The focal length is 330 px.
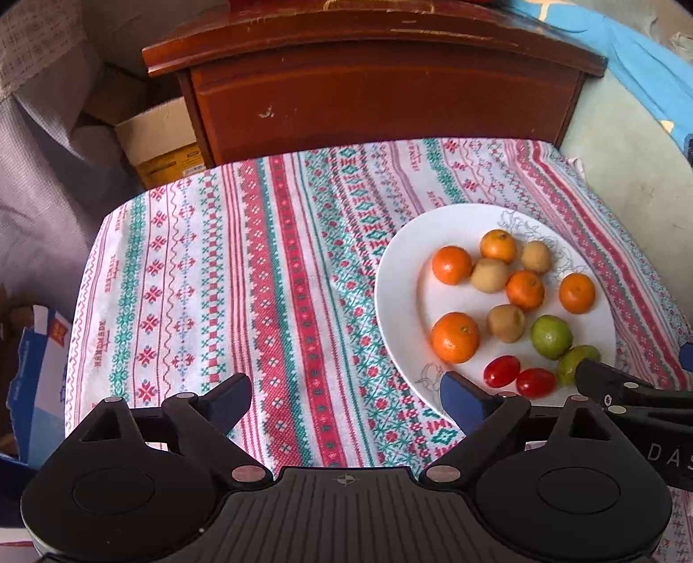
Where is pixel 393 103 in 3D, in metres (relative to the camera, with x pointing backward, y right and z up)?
(-0.292, 0.046, 0.177)

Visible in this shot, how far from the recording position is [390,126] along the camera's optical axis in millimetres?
314

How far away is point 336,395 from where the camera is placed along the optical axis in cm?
20.1

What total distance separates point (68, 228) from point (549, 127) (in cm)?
65.3

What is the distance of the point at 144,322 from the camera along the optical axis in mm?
229

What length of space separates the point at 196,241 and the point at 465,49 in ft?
1.022

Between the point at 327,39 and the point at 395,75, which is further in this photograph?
the point at 395,75

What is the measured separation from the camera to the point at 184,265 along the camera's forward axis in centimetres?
26.0

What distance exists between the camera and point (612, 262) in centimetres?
25.6

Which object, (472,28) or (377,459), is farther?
(472,28)

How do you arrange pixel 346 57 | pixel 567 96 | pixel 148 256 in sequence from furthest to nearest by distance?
pixel 567 96 → pixel 148 256 → pixel 346 57

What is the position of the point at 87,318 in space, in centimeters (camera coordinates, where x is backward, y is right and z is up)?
(-22.7, -23.0, -2.9)

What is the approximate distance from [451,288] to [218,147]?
0.254 m

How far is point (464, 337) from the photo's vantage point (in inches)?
7.51

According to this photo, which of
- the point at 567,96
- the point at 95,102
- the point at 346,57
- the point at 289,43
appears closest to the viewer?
the point at 289,43

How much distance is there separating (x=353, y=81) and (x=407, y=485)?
309mm

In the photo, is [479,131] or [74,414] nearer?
[74,414]

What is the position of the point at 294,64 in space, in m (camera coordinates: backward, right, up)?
(-0.242, -0.045, 0.189)

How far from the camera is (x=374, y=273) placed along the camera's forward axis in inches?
9.81

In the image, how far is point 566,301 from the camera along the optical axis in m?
0.219

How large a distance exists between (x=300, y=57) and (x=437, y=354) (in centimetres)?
26.1

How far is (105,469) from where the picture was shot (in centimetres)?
4.7

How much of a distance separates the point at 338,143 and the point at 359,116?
0.120 feet
